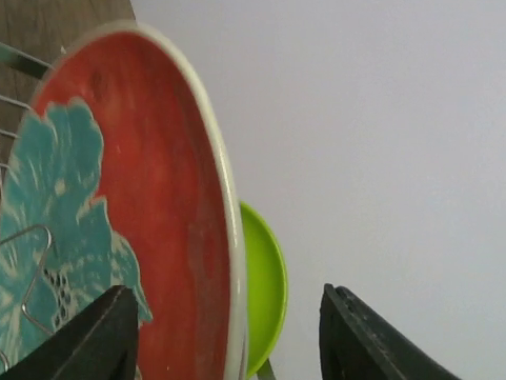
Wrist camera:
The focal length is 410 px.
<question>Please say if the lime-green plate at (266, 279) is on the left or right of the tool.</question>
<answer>right</answer>
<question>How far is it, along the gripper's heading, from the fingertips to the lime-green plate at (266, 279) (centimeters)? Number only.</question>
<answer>15.9</answer>
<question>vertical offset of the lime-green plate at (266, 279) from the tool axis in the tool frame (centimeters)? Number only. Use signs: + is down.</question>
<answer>12.7</answer>
